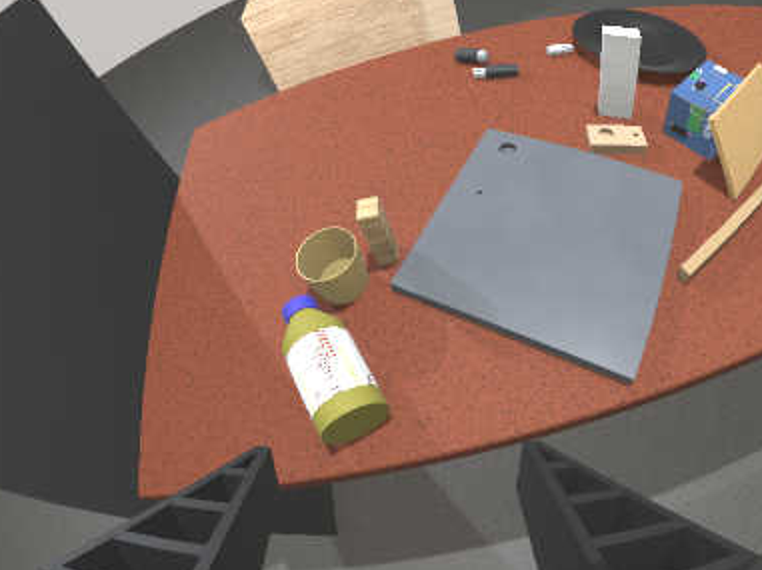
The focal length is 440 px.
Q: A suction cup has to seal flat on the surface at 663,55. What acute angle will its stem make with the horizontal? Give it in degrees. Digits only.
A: 88
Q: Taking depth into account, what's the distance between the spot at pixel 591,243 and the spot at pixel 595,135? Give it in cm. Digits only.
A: 14.0
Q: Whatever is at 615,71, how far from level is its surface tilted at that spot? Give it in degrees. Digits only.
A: 90
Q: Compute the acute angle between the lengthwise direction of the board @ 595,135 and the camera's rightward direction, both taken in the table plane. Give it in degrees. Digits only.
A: 9
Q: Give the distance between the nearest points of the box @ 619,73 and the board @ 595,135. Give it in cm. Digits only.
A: 2.5
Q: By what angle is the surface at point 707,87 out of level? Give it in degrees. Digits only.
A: 0
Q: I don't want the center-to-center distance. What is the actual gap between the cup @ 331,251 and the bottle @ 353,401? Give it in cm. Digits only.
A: 0.8
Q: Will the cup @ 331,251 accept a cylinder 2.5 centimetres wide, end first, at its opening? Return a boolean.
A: true
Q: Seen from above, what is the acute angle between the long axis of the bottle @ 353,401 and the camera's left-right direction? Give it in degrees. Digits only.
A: 63
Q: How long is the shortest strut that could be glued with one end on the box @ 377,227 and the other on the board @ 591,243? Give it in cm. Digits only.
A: 0.9
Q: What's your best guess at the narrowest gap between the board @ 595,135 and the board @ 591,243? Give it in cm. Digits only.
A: 1.2
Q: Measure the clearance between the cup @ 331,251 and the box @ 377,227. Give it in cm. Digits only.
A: 0.8
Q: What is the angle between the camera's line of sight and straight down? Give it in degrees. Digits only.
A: 36
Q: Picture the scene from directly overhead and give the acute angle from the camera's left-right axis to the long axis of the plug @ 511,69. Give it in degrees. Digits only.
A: 7
